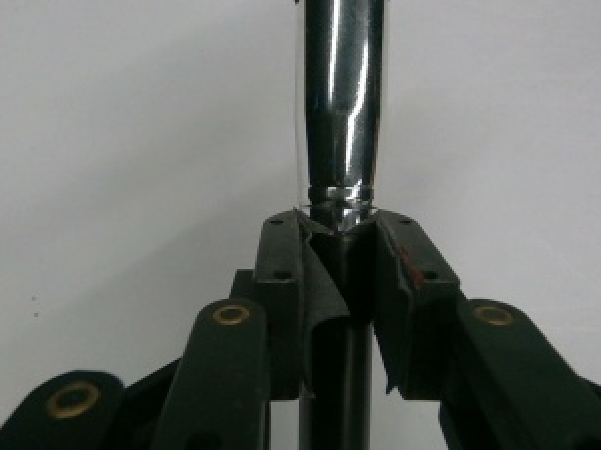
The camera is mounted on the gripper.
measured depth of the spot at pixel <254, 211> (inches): 7
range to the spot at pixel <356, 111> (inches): 3
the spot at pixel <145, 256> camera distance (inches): 6
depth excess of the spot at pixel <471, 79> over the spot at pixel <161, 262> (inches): 1
